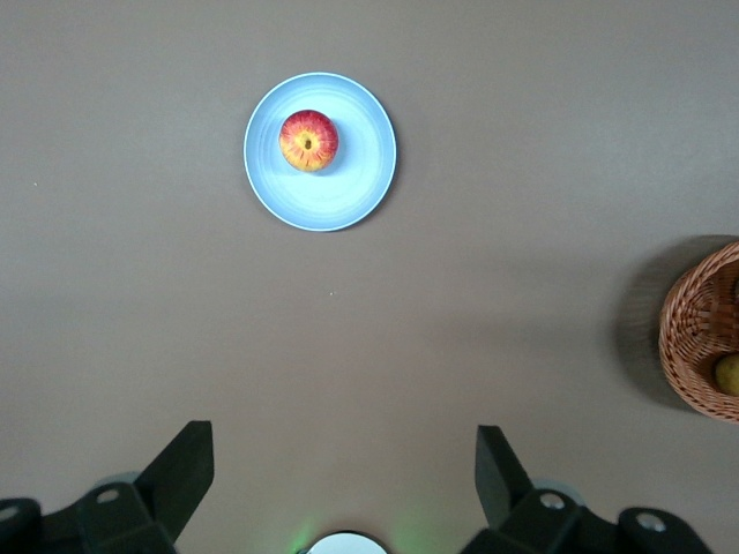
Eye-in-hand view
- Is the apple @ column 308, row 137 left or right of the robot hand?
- Left.
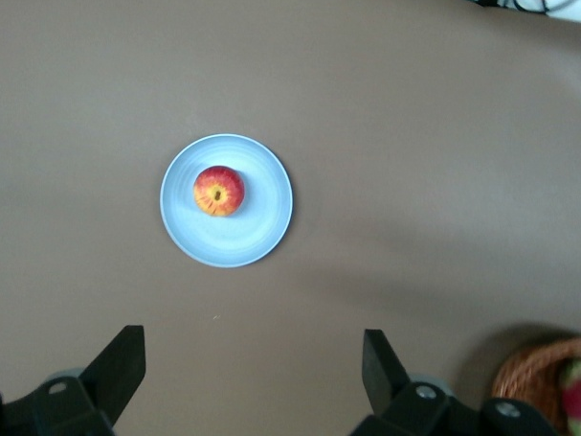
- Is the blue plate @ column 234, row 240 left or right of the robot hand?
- Left.
